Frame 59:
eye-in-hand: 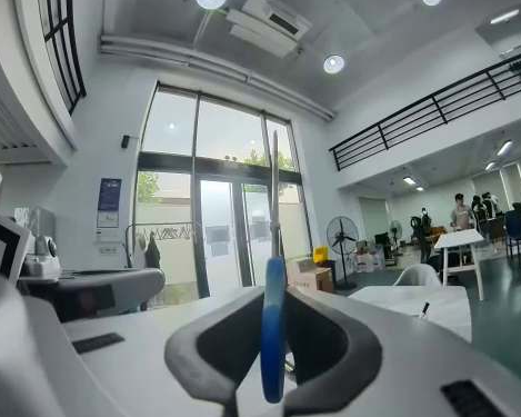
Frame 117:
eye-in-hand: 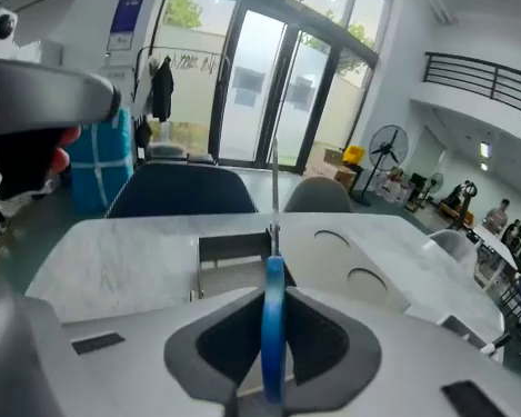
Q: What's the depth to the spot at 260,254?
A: 0.31m
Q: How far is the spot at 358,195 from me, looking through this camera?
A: 2.63m
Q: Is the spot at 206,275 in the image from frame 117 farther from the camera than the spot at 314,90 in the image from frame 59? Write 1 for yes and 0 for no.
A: 0
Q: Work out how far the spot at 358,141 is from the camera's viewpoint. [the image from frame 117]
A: 2.60m
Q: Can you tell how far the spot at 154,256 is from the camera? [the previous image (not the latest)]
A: 1.79m
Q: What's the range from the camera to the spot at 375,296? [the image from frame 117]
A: 0.21m
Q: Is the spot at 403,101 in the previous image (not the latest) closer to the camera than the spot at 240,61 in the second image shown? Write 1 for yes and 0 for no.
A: 0
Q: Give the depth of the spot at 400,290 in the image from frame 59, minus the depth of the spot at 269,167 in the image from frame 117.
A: -2.00m
